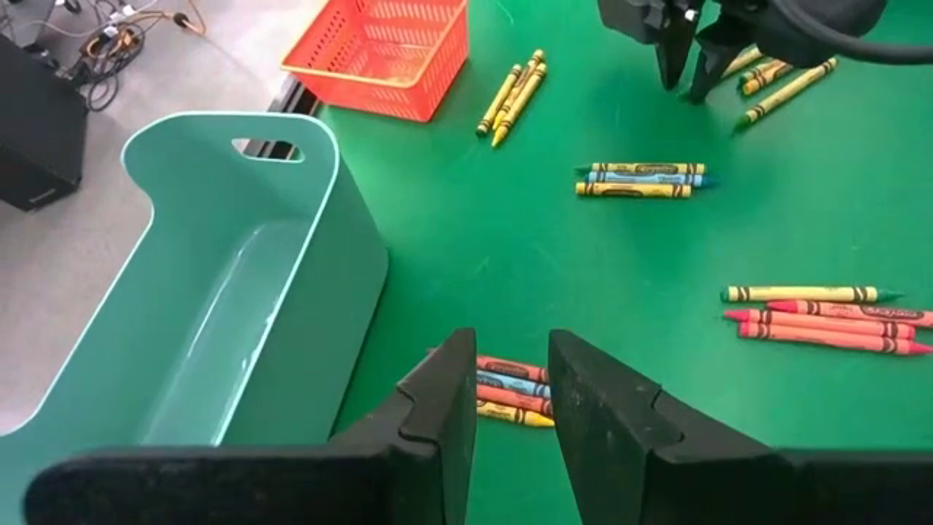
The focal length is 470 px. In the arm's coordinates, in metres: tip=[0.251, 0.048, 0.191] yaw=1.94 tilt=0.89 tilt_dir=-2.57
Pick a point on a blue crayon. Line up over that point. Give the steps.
Blue crayon: pixel (526, 387)
Where the gripper would land: (570, 460)
Offset right in the picture ≈ -0.023 m
Offset up in the picture ≈ 0.043 m
Picture right, in the arm's axes = (cos(yaw), sin(yaw)) = (cos(1.94), sin(1.94)) = (-0.361, 0.933)
Picture up, in the arm's axes = (-sin(yaw), cos(yaw)) = (-0.933, -0.361)
Move = offset right × picture right + offset up × picture up = -0.023 × (-0.361, 0.933) + 0.043 × (-0.933, -0.361) = (-0.032, -0.037) m
New position = tip + move = (0.251, 0.048) + (-0.032, -0.037) = (0.219, 0.011) m
Length of the move = √((-0.032)² + (-0.037)²) = 0.049 m
Lined up before moving (within 0.02 m)? 0.049 ≥ 0.02, so no
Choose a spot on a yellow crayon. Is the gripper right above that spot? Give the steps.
Yellow crayon: pixel (503, 413)
Where the gripper would land: (570, 460)
Offset right in the picture ≈ -0.039 m
Offset up in the picture ≈ 0.028 m
Picture right, in the arm's axes = (cos(yaw), sin(yaw)) = (cos(1.94), sin(1.94)) = (-0.361, 0.933)
Picture up, in the arm's axes = (-sin(yaw), cos(yaw)) = (-0.933, -0.361)
Move = offset right × picture right + offset up × picture up = -0.039 × (-0.361, 0.933) + 0.028 × (-0.933, -0.361) = (-0.012, -0.046) m
New position = tip + move = (0.251, 0.048) + (-0.012, -0.046) = (0.239, 0.002) m
Length of the move = √((-0.012)² + (-0.046)²) = 0.048 m
Lined up (within 0.02 m)? 0.048 ≥ 0.02, so no
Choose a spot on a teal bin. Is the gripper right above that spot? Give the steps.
Teal bin: pixel (212, 362)
Where the gripper would land: (570, 460)
Offset right in the picture ≈ -0.269 m
Offset up in the picture ≈ 0.078 m
Picture right, in the arm's axes = (cos(yaw), sin(yaw)) = (cos(1.94), sin(1.94)) = (-0.361, 0.933)
Picture up, in the arm's axes = (-sin(yaw), cos(yaw)) = (-0.933, -0.361)
Move = offset right × picture right + offset up × picture up = -0.269 × (-0.361, 0.933) + 0.078 × (-0.933, -0.361) = (0.024, -0.279) m
New position = tip + move = (0.251, 0.048) + (0.024, -0.279) = (0.275, -0.231) m
Length of the move = √(0.024² + (-0.279)²) = 0.280 m
Lined up (within 0.02 m)? 0.280 ≥ 0.02, so no
